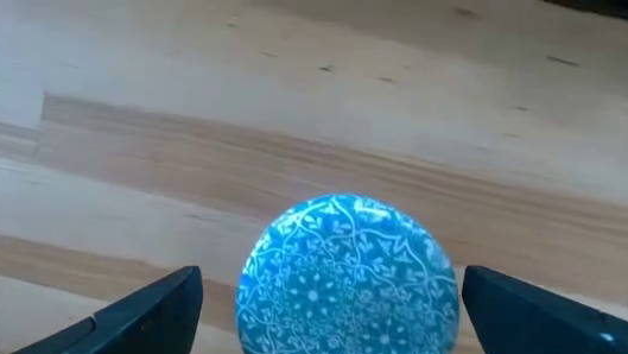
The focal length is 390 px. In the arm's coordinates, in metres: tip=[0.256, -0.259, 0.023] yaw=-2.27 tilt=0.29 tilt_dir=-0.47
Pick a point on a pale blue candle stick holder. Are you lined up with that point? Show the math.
Pale blue candle stick holder: pixel (350, 302)
Where the gripper would land: (341, 279)
Error right in the picture ≈ 0.002 m
Error up in the picture ≈ -0.004 m
Picture right, in the arm's axes = (cos(yaw), sin(yaw)) = (cos(-2.27), sin(-2.27)) = (-0.644, -0.765)
Picture up, in the arm's axes = (-sin(yaw), cos(yaw)) = (0.765, -0.644)
Move = error right × picture right + error up × picture up = 0.002 × (-0.644, -0.765) + (-0.004) × (0.765, -0.644) = (-0.004, 0.001) m
Target = tip + move = (0.256, -0.259) + (-0.004, 0.001) = (0.252, -0.258) m
Distance to move = √((-0.004)² + 0.001²) = 0.004 m
Lined up (within 0.02 m)? 0.004 < 0.02, so yes
